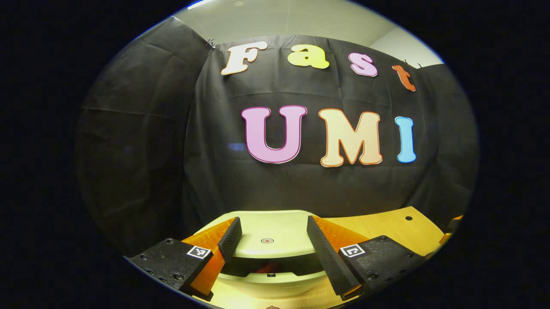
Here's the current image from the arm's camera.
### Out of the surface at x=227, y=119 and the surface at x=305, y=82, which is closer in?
The surface at x=305, y=82

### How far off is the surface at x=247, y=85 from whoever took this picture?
0.622 m

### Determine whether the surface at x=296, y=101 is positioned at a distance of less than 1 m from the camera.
Yes

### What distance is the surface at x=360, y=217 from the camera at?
0.626 m

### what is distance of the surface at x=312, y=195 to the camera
0.670 m

